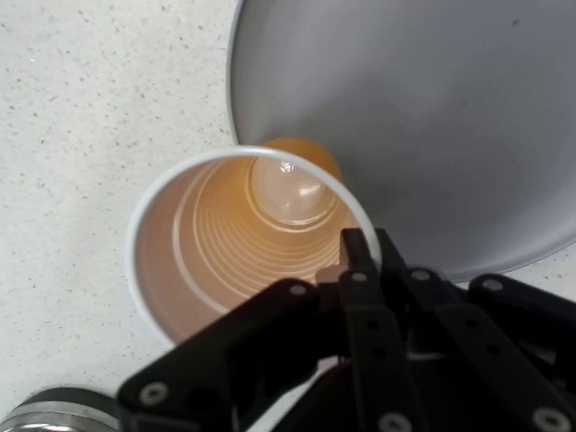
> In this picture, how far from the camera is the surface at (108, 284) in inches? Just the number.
13.1
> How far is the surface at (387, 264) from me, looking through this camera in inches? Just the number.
5.6
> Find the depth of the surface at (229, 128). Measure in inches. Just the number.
10.6
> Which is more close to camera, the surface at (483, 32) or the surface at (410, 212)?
surface at (483, 32)
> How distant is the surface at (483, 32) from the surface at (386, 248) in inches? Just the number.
6.2
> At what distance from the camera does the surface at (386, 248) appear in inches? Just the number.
6.0
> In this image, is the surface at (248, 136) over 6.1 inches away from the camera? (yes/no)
Yes.
